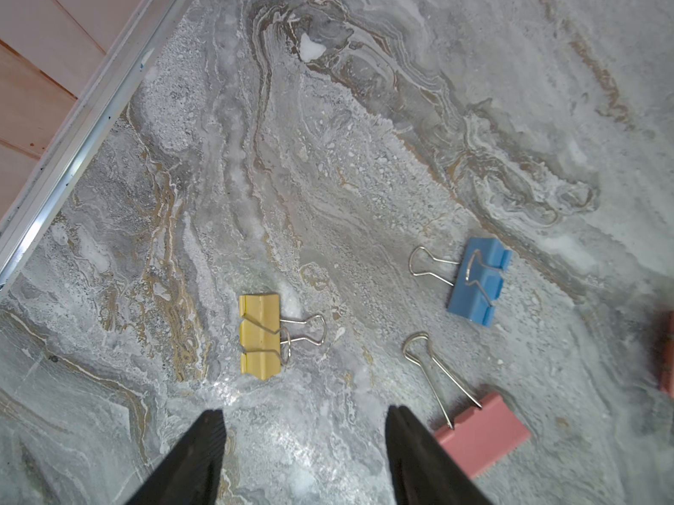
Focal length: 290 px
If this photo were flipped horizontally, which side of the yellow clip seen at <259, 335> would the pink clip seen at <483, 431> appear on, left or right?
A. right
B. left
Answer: B. left
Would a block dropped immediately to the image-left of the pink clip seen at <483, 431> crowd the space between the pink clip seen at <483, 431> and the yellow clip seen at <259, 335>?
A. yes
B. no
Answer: A. yes
